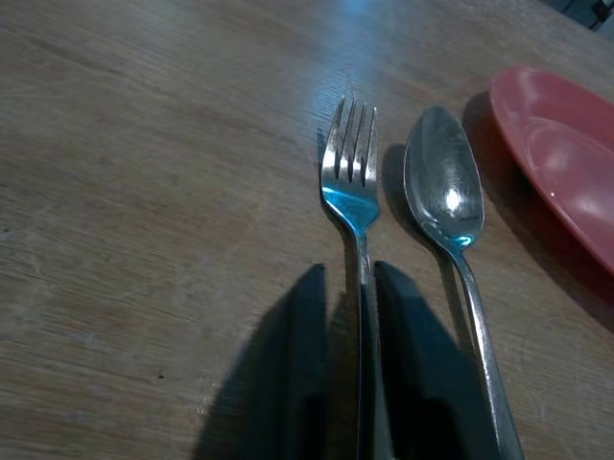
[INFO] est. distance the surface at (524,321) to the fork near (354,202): 7.5 cm
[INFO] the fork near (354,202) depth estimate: 13.7 cm
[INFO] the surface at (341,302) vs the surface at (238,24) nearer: the surface at (341,302)
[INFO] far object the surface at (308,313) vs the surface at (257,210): the surface at (257,210)
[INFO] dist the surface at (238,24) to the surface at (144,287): 13.8 cm
